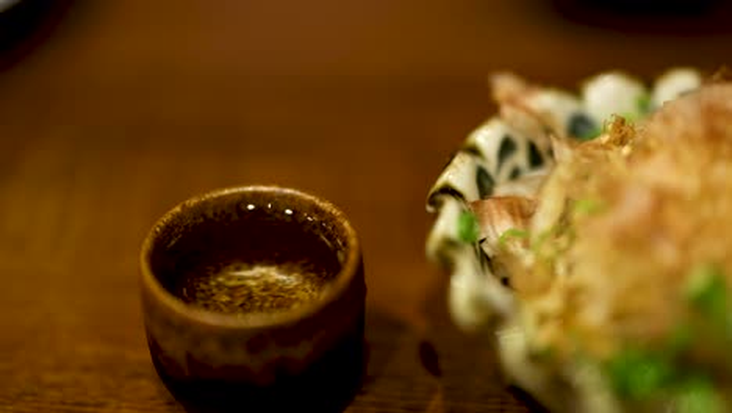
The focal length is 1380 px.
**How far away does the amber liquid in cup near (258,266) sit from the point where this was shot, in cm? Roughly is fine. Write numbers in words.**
thirty-five centimetres

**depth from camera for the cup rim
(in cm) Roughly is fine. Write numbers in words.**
thirty-one centimetres

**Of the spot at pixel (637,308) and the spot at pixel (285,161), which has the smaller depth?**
the spot at pixel (637,308)

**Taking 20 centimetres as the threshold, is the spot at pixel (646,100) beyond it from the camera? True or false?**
true

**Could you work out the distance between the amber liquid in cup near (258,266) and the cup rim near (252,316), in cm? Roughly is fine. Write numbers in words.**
four centimetres

